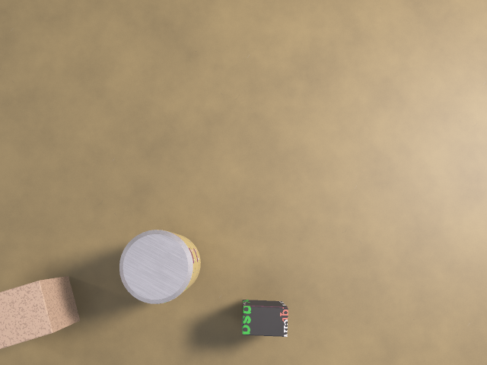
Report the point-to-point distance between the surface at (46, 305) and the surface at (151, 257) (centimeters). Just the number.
11.5

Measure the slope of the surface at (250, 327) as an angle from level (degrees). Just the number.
0

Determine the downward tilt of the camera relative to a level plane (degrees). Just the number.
83

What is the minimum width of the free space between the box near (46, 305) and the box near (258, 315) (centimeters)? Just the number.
17.5

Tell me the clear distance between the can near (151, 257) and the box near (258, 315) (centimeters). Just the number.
5.5

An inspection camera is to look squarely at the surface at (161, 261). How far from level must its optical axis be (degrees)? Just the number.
90

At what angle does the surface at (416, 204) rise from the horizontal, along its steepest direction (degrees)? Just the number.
0

